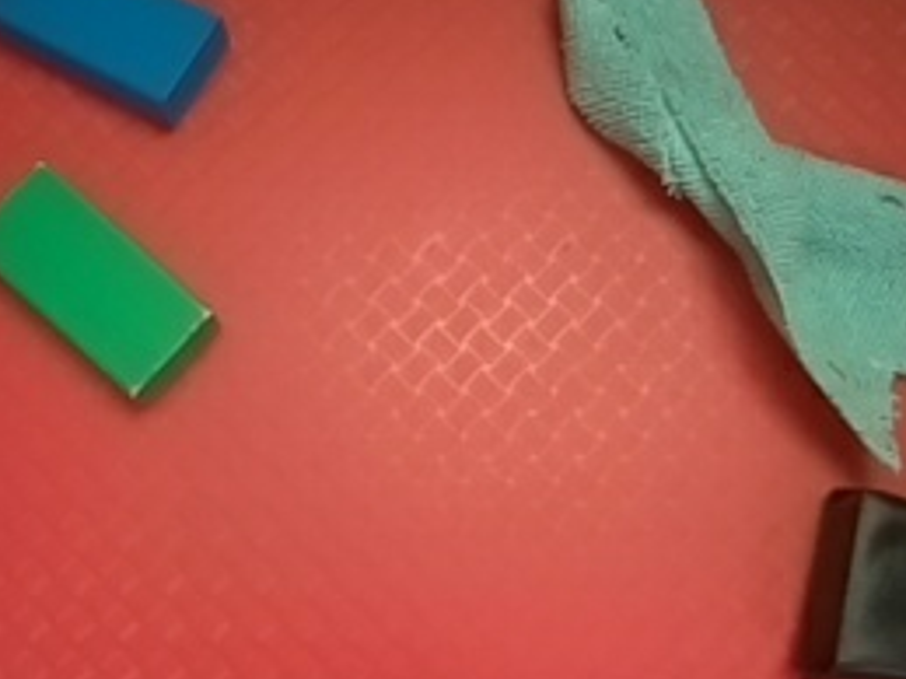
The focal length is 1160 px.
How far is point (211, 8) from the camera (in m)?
0.312
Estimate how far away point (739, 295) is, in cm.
30.3
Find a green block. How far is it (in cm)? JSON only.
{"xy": [96, 281], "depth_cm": 29.0}
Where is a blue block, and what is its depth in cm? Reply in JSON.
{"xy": [103, 22], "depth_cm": 29.8}
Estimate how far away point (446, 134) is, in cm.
30.7
